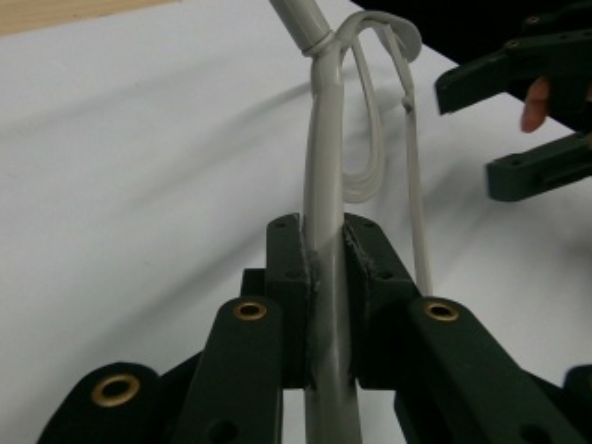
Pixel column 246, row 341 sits 63 millimeters from the camera.
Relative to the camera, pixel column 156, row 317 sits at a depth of 177 millimeters.
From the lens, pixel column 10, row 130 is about 222 millimeters away.
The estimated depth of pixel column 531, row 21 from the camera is 232 millimeters.
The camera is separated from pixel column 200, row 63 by 314 millimeters.
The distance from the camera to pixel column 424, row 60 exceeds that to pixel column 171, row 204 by 200 millimeters.
